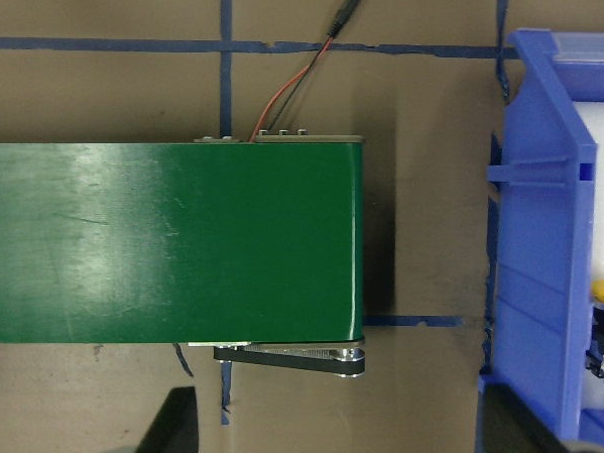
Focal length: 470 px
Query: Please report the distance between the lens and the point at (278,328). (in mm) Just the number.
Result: 353
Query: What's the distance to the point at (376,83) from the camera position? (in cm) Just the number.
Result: 40.3
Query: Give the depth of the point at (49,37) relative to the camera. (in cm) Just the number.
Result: 39.9
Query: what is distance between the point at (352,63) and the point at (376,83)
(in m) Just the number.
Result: 0.027
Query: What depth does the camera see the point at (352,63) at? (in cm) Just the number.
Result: 40.1
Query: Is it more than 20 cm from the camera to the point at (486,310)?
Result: yes
